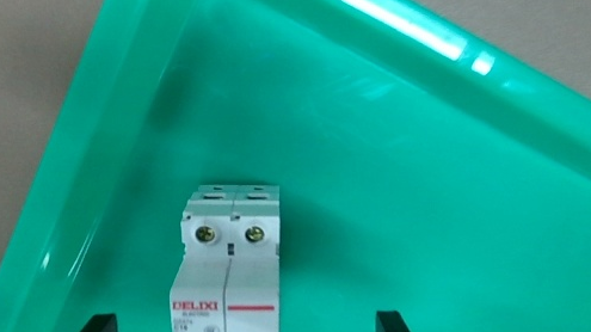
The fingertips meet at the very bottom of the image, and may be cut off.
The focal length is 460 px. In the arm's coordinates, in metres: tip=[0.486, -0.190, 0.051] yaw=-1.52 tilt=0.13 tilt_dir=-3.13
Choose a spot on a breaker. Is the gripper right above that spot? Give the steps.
Breaker: at (229, 297)
Going straight down, the gripper lands at: (246, 322)
Offset right in the image ≈ -0.004 m
Offset up in the image ≈ 0.017 m
Image right, in the arm's axes = (cos(yaw), sin(yaw)) = (cos(-1.52), sin(-1.52)) = (0.051, -0.999)
Image up, in the arm's axes = (-sin(yaw), cos(yaw)) = (0.999, 0.051)
Move = offset right × image right + offset up × image up = -0.004 × (0.051, -0.999) + 0.017 × (0.999, 0.051) = (0.017, 0.005) m
New position = tip + move = (0.486, -0.190) + (0.017, 0.005) = (0.503, -0.185) m
Distance to move = √(0.017² + 0.005²) = 0.018 m
Lined up (within 0.02 m)? 0.018 < 0.02, so yes
